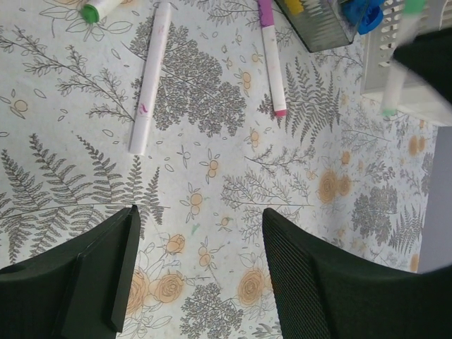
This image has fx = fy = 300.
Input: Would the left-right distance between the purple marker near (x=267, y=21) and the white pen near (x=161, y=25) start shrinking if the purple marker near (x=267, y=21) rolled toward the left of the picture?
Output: yes
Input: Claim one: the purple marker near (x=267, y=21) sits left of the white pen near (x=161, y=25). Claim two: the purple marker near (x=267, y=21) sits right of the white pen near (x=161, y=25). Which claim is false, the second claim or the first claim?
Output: the first claim
